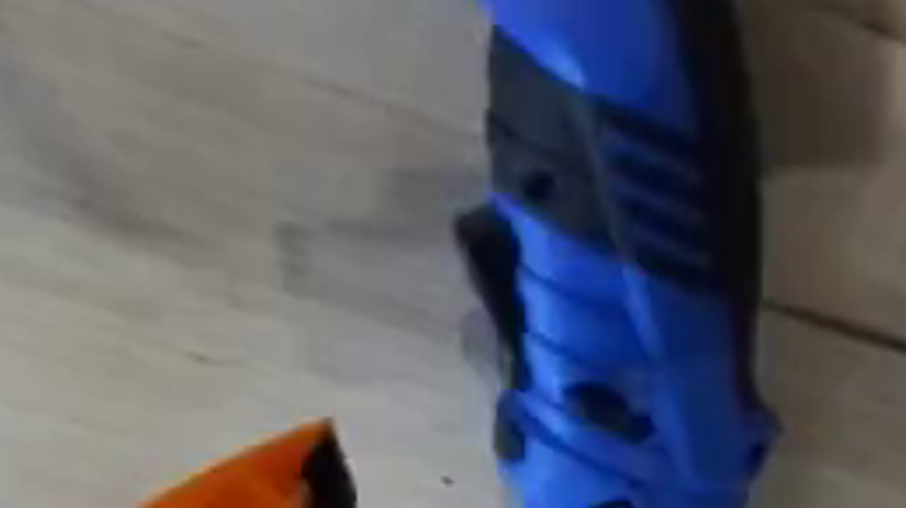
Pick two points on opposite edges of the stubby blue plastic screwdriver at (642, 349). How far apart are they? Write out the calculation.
Real size ≈ 4.9 cm
Edges: (500, 360), (755, 342)
Apparent size = √((755 − 500)² + (360 − 342)²) = 256 px
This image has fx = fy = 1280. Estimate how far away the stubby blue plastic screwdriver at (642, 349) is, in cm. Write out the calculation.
Depth = focal length × real size / apparent size = 1280 × 4.9 / 256 = 24.5 cm
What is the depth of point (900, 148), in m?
0.27
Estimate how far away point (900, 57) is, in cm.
25.6
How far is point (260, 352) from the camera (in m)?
0.27
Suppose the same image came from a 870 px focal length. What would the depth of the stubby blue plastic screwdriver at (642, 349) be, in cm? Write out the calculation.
Depth = focal length × real size / apparent size = 870 × 4.9 / 256 = 16.7 cm
